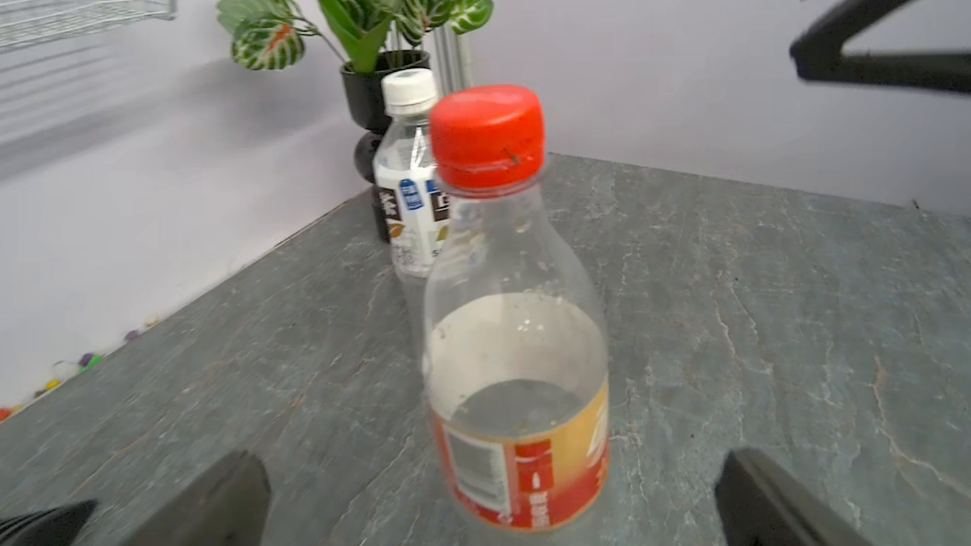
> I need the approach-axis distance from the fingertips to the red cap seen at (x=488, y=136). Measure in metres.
0.046
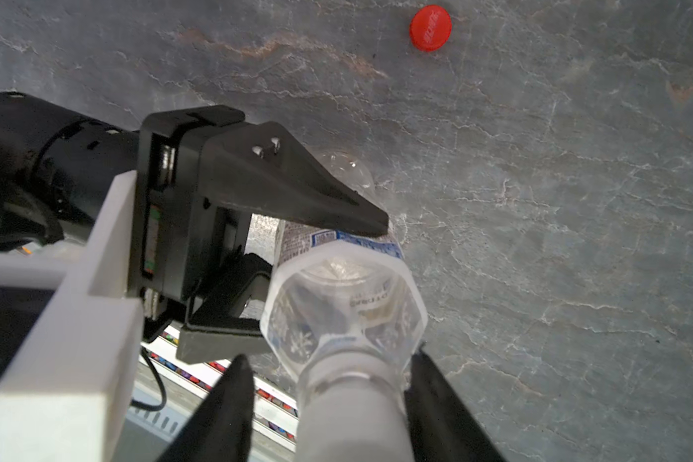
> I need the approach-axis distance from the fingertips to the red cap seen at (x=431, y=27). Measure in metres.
0.206
